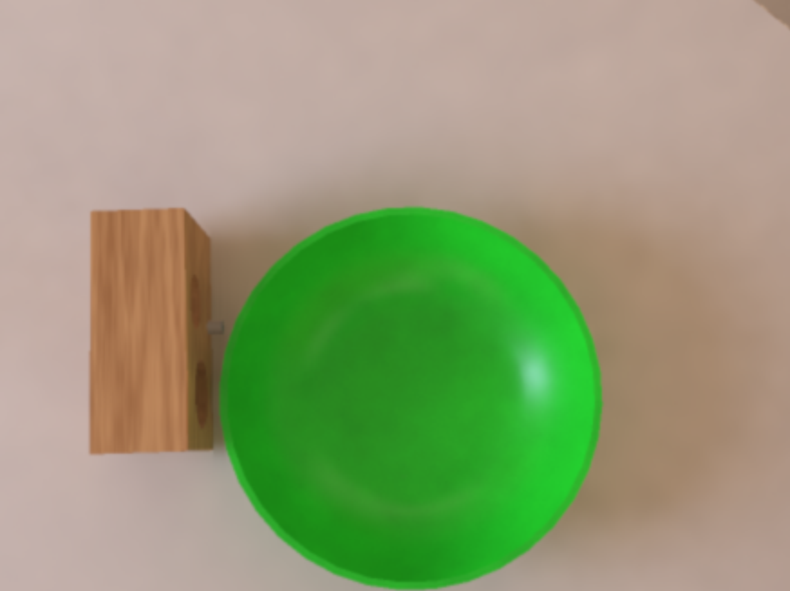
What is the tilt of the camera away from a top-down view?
~8 deg
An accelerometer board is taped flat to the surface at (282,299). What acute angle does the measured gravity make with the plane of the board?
~35 deg
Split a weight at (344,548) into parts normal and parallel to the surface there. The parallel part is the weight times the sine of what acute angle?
~57 deg
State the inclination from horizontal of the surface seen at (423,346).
~0 deg
